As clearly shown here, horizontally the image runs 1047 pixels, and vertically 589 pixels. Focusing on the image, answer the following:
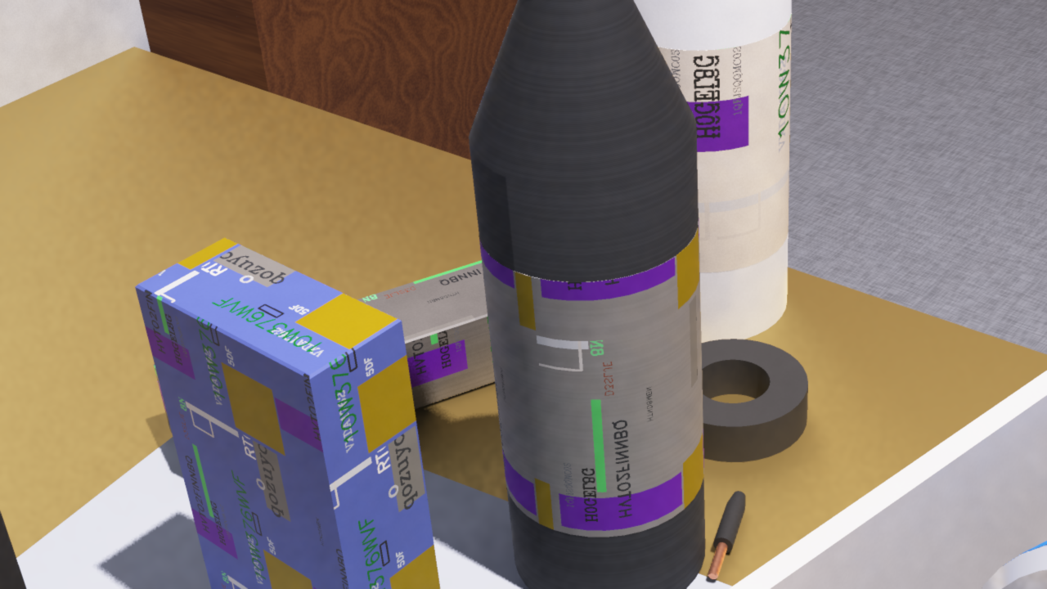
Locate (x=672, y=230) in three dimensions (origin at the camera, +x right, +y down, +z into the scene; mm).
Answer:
(49, -21, 514)

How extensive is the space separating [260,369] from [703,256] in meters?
0.28

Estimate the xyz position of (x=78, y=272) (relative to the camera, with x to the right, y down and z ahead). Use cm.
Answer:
(-23.9, -1.2, 84.0)

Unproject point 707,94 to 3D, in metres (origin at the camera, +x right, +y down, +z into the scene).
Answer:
(0.079, -0.085, 0.668)

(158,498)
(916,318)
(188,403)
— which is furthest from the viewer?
(916,318)

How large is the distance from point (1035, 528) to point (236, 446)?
0.25 metres

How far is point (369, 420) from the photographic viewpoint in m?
0.49

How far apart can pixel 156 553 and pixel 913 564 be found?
351 millimetres

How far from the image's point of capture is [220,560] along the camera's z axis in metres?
0.58

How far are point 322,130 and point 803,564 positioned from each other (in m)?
0.65

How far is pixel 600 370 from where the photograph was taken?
0.53 metres

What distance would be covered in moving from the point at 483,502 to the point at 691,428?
0.12 metres

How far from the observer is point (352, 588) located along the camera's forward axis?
51.5 centimetres

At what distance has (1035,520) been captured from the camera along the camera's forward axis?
1.428 feet

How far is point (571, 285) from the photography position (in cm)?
51.2

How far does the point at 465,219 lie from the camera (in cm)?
85.5

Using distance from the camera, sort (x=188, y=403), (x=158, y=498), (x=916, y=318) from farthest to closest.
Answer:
1. (x=916, y=318)
2. (x=158, y=498)
3. (x=188, y=403)

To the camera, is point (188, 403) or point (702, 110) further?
point (702, 110)

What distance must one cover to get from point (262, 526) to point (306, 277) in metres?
0.09

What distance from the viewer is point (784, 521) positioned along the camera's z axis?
24.82 inches

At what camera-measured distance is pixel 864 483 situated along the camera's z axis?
646mm

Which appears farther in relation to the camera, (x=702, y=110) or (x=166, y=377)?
(x=702, y=110)

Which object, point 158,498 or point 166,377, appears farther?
point 158,498
